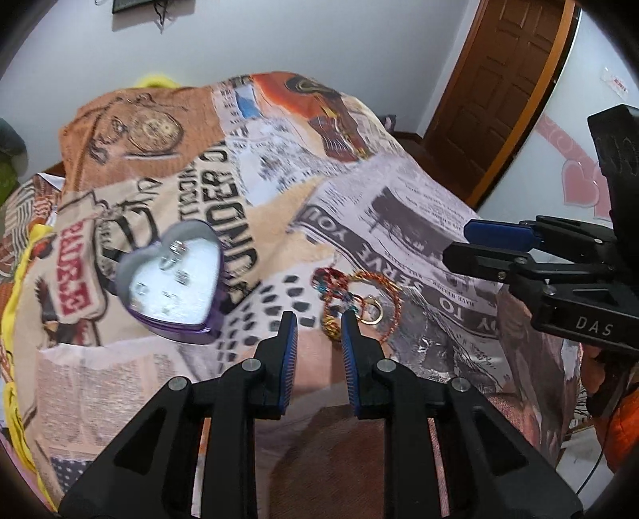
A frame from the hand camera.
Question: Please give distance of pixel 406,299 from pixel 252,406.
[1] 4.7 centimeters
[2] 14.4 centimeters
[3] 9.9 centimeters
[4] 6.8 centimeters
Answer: 2

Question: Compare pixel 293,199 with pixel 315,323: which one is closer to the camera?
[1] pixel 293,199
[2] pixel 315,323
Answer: 2

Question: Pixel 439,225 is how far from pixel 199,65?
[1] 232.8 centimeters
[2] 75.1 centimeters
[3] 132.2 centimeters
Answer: 3

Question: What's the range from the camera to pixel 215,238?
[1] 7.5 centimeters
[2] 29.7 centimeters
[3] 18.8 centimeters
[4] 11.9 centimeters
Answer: 3

